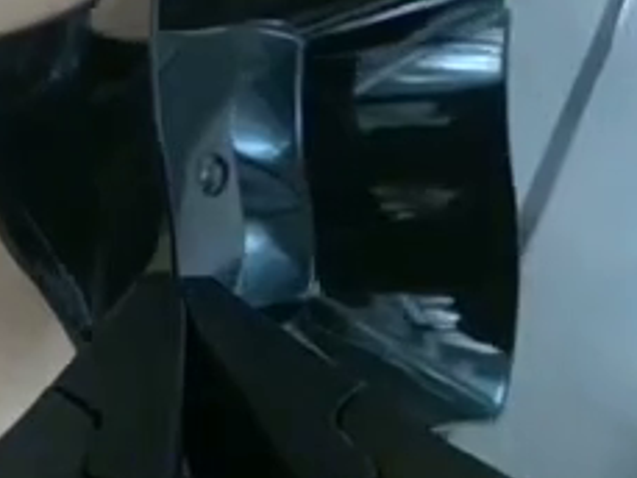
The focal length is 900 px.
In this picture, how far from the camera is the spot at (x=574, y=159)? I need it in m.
roughly 2.461 meters
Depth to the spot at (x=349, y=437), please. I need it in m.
roughly 0.070 meters
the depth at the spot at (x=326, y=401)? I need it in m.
roughly 0.075 meters
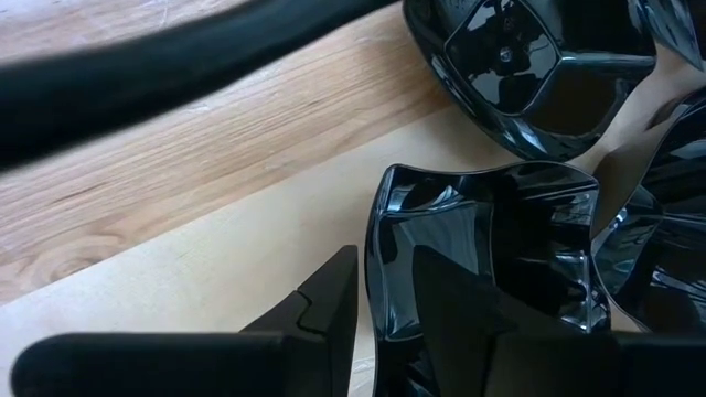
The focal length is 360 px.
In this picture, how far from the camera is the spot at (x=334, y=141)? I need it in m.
roughly 0.124 meters
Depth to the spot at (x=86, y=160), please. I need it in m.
roughly 0.102 meters
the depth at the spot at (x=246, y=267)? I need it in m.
roughly 0.119 meters
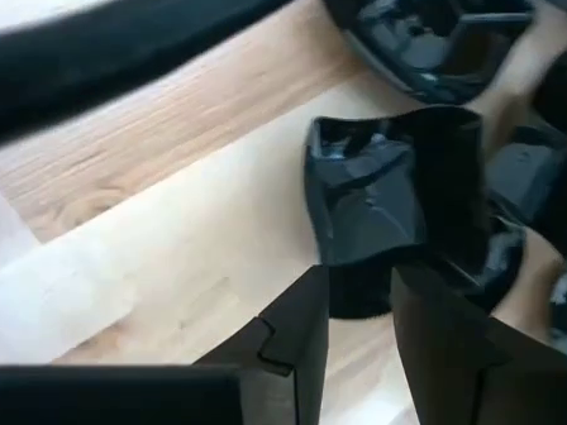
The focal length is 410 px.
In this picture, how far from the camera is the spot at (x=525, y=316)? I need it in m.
roughly 0.226 meters
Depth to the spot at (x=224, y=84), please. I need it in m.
roughly 0.176 meters
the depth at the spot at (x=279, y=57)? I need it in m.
roughly 0.180 meters
